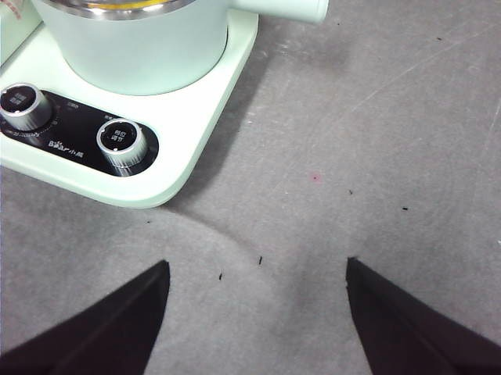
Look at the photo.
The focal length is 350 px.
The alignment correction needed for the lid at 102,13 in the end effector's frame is 10.2 centimetres to the left and 9.4 centimetres up.
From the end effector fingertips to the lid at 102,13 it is 20.6 centimetres.
